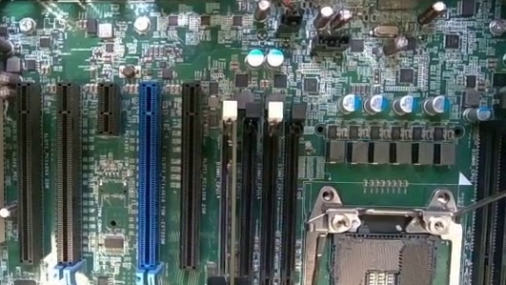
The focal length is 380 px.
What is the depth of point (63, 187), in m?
0.185
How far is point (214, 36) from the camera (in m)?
0.184
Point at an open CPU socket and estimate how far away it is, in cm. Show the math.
Pixel: (382, 274)
Opposite edges: (303, 271), (461, 276)
Size in the image = sqrt((461 - 303)^2 + (276 - 271)^2) = 158 px
Real size: about 7.8 cm
Distance = focal length * real size / size in the image = 380 * 7.8 / 158 = 18.8 cm
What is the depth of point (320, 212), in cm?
18.5
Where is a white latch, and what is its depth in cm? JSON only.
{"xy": [230, 111], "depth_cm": 16.8}
